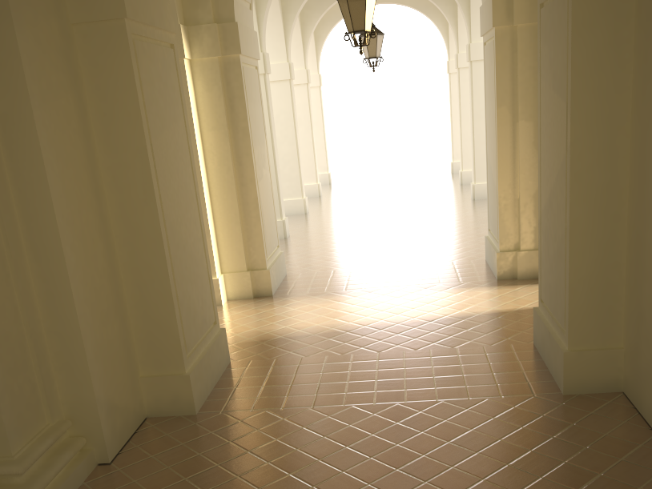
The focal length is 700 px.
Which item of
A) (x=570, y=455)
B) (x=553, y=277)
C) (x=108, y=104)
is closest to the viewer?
(x=570, y=455)

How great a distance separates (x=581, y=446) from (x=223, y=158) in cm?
705

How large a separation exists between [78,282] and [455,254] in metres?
8.33

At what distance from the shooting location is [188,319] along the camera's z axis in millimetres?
6957

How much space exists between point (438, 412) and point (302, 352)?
7.96 ft

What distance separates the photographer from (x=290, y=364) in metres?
7.88

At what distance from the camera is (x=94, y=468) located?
19.0ft

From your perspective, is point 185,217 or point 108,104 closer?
point 108,104

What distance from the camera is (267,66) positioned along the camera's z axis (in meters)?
15.7

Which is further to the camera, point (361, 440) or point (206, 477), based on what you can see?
point (361, 440)

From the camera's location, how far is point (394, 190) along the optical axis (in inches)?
922

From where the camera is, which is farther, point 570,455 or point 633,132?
point 633,132

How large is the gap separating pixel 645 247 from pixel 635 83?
1310 millimetres

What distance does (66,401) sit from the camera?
577 cm

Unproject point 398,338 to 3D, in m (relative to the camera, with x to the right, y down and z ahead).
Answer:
(0.88, 1.13, 8.43)

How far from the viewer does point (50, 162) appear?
5495 millimetres

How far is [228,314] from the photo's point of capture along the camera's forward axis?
403 inches

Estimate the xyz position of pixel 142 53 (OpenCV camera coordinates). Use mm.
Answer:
(-1605, -1659, 6489)

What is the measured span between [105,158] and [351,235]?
32.2ft

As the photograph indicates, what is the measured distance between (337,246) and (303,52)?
10288 mm

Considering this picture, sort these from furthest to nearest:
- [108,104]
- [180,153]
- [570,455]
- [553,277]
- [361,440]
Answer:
[180,153], [553,277], [108,104], [361,440], [570,455]

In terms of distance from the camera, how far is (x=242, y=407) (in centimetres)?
678

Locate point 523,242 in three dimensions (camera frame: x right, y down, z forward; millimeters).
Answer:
(2955, -19, 10539)
